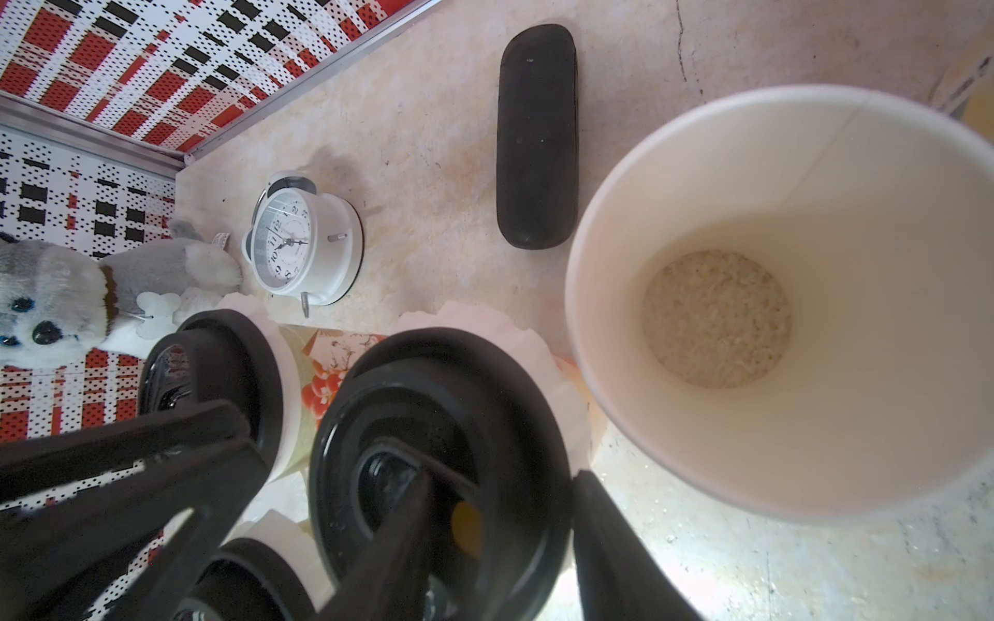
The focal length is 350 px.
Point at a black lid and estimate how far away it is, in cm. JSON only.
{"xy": [212, 360], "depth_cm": 15.1}
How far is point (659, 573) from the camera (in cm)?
6.2
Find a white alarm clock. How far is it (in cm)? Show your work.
Pixel: (302, 244)
Edge pixels: (253, 214), (355, 277)
Size in the image = √((355 − 253)² + (277 − 214)²) = 120 px
Real size ≈ 13.0 cm
Distance from the camera = focal length × real size ÷ size in the image = 350 × 13.0 ÷ 120 = 37.9 cm
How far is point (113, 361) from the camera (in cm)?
51.8
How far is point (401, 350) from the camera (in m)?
0.109
